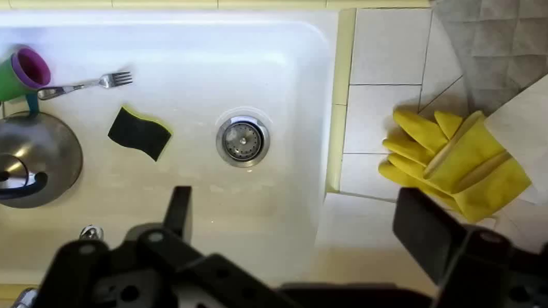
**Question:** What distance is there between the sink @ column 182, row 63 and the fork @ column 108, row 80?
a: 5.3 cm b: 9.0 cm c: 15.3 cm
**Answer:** c: 15.3 cm

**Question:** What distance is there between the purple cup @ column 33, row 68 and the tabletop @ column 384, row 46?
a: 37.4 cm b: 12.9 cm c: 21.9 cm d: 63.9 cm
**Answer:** d: 63.9 cm

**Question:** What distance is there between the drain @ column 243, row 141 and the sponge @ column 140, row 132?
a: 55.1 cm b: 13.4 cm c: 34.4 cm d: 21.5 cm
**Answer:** d: 21.5 cm

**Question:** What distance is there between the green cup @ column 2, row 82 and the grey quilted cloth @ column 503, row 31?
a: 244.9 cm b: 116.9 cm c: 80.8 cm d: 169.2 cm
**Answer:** c: 80.8 cm

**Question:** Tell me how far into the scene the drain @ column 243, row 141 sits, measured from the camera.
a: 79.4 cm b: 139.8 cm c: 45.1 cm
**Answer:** a: 79.4 cm

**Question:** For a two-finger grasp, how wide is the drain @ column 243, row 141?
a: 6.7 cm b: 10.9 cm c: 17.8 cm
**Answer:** b: 10.9 cm

